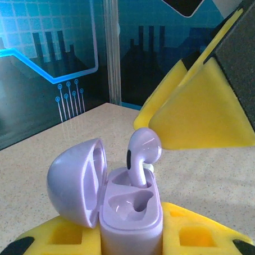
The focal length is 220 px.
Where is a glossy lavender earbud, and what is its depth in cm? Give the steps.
Pixel: (144, 154)
Endpoints: (133, 184), (151, 129)
Apparent size = √((151 − 133)² + (184 − 129)²) = 58 px
True size ≈ 2.3 cm
Depth = focal length × true size ÷ apparent size = 220 × 2.3 ÷ 58 = 8.7 cm
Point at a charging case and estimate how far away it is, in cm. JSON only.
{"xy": [129, 230], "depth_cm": 6.1}
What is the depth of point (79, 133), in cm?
70.3
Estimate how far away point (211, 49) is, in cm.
9.1
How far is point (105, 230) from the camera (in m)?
0.06
